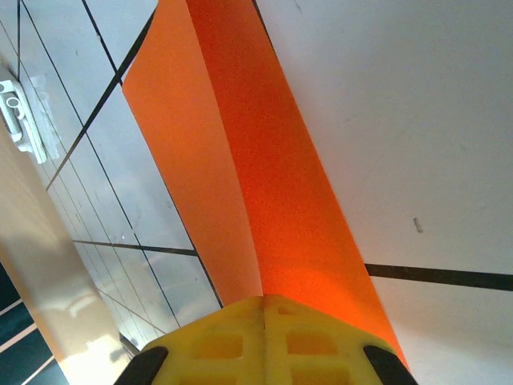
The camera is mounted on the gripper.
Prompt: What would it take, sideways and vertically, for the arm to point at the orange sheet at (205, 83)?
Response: Just 1.9 cm left and 5.9 cm up.

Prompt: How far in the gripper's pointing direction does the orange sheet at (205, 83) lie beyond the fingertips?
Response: Something like 4.4 cm.

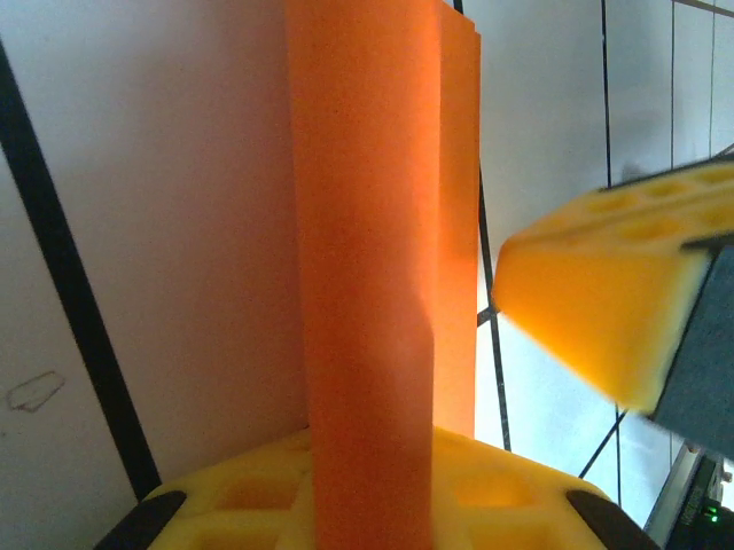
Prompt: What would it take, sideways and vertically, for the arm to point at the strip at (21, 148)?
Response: Just 4.4 cm left and 6.2 cm up.

